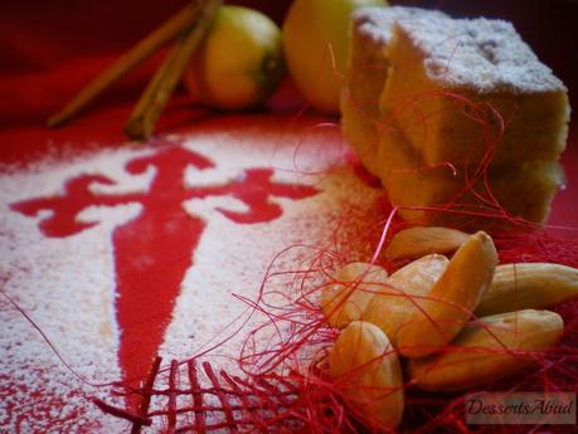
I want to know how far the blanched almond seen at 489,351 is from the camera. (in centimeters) 16.3 cm
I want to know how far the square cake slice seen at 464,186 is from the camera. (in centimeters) 21.3 cm
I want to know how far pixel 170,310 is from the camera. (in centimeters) 20.3 cm
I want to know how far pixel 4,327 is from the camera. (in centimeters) 19.8 cm
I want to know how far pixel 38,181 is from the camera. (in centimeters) 25.9 cm
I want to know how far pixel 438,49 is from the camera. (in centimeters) 21.5 cm
